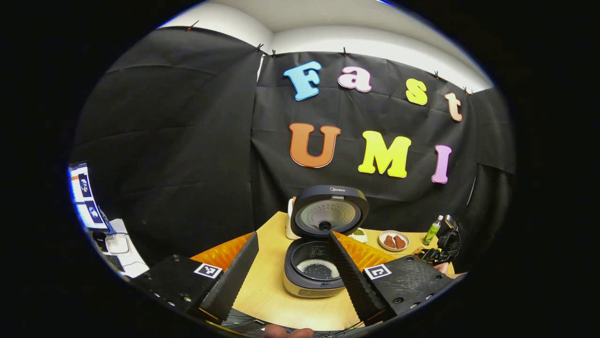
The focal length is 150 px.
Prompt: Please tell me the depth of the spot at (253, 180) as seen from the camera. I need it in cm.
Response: Roughly 100.7 cm from the viewpoint.

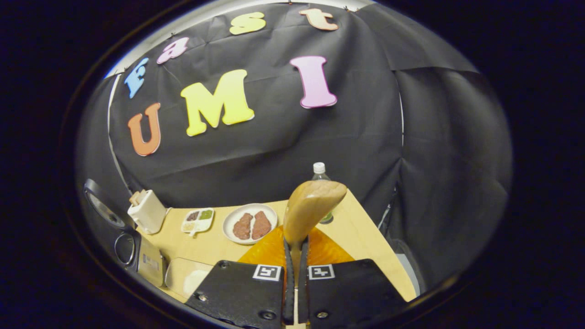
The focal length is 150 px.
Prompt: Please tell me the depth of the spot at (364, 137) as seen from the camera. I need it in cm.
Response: Roughly 67.3 cm from the viewpoint.

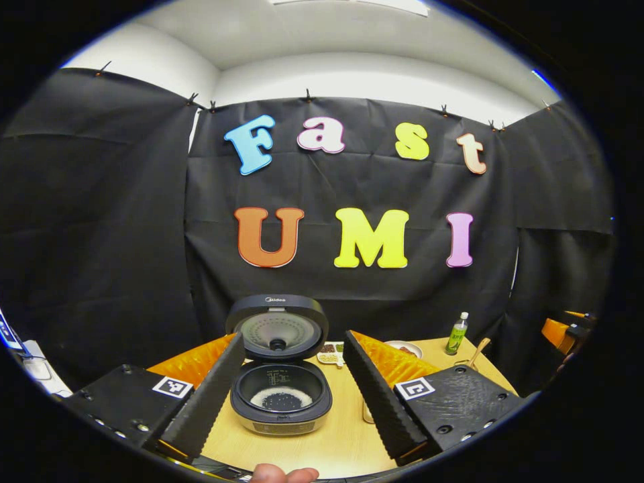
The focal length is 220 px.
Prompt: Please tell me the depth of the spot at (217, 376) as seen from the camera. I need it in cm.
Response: Roughly 8.0 cm from the viewpoint.

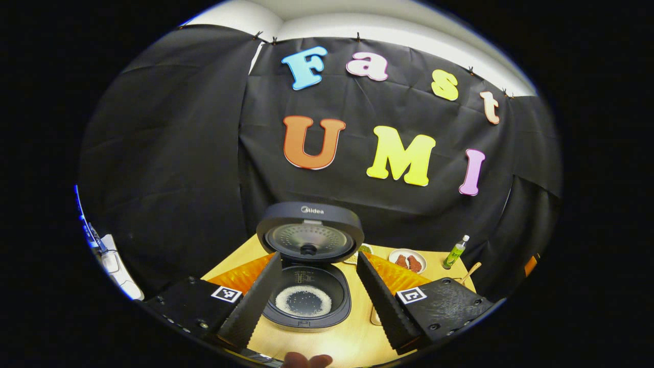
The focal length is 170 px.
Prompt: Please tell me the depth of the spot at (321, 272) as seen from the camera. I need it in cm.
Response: Roughly 39.5 cm from the viewpoint.

